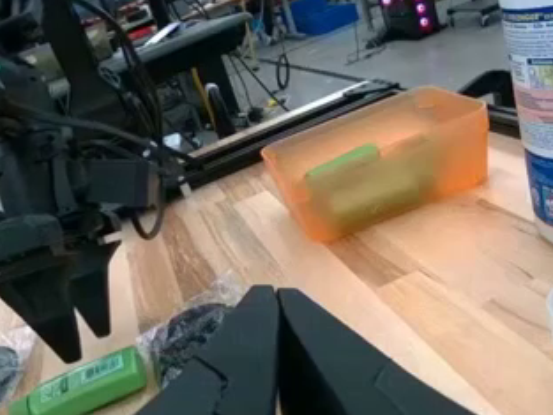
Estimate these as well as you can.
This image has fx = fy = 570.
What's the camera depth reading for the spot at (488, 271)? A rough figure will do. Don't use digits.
forty-one centimetres

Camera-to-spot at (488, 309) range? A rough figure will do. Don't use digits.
thirty-seven centimetres

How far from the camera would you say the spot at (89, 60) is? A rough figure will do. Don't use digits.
sixty-five centimetres

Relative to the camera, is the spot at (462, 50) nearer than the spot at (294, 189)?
no

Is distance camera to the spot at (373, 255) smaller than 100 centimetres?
yes

